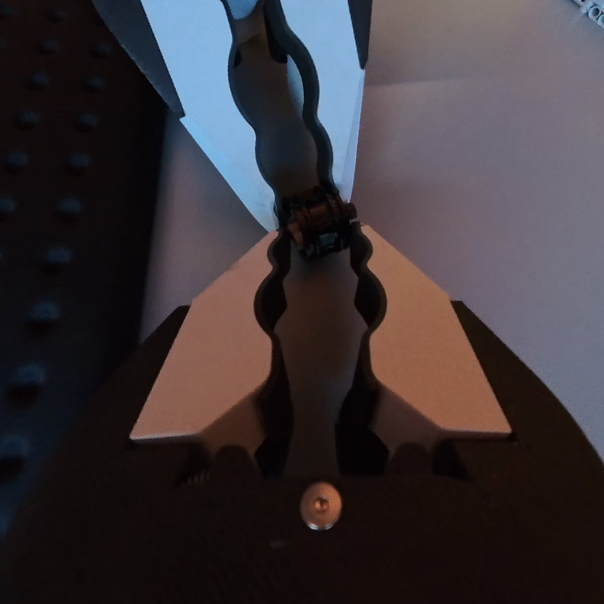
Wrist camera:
What's the range from the camera to the surface at (x=120, y=150)? Answer in a sentence.
The camera is 6.0 inches from the surface at (x=120, y=150).

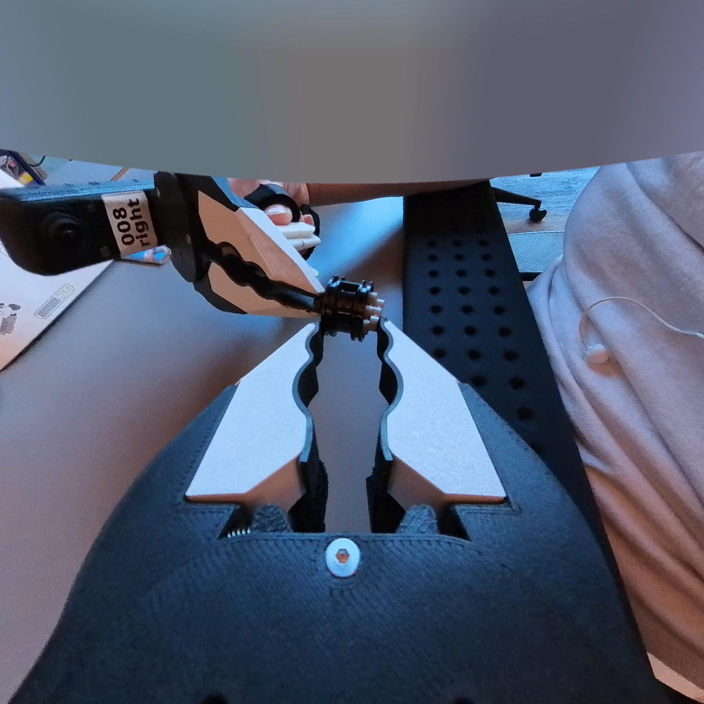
What's the range from the camera to the surface at (x=535, y=419)? Answer in a sentence.
The camera is 7.0 inches from the surface at (x=535, y=419).

